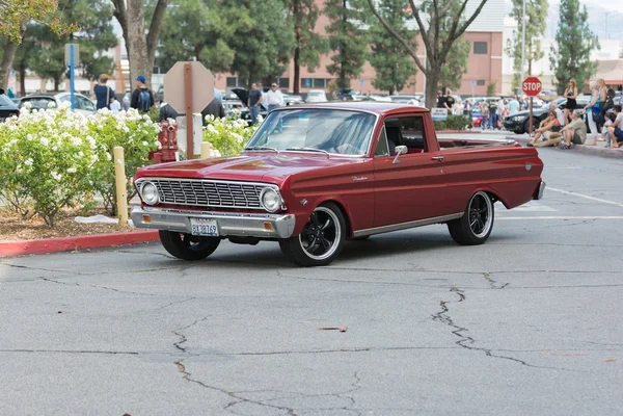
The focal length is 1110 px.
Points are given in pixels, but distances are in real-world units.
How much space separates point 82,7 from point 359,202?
2061 inches

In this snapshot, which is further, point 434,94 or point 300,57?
point 300,57

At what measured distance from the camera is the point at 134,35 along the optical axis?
25312mm

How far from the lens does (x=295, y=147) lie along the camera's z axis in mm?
11820

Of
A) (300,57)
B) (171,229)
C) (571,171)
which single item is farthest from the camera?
(300,57)

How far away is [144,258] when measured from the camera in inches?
474

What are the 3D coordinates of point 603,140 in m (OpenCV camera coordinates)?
(9.95, -2.28, 37.75)

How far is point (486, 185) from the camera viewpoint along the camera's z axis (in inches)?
516

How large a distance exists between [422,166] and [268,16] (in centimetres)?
6092

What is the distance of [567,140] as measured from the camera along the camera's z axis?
113 feet

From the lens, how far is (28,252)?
12.4 m

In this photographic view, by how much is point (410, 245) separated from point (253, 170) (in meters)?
3.06

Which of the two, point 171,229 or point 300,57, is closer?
point 171,229

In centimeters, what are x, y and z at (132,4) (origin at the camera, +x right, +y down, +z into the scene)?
(-401, -454, 2483)

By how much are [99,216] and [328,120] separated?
4019 millimetres

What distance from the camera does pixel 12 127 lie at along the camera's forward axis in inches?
532

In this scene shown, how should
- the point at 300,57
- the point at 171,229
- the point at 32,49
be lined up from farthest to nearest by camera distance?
the point at 300,57 → the point at 32,49 → the point at 171,229

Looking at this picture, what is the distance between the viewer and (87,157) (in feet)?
44.3

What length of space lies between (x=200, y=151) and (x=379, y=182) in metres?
4.79

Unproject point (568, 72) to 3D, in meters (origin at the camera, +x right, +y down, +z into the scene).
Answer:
(17.88, -9.43, 77.19)

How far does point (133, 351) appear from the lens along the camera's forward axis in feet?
23.5

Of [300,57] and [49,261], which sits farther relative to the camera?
[300,57]

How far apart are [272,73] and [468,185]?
63677mm
